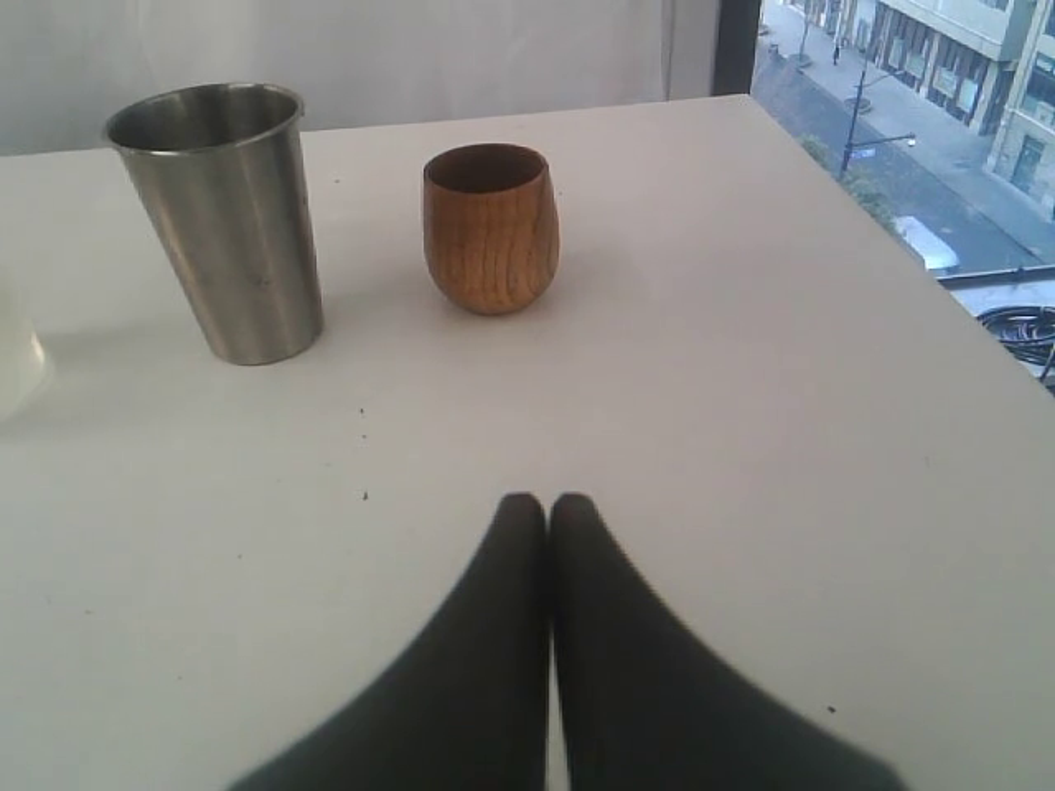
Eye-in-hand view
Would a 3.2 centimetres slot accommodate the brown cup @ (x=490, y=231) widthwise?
no
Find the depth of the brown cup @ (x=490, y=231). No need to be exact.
43 centimetres
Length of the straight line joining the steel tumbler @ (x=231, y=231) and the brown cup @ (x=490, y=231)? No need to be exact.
13 centimetres
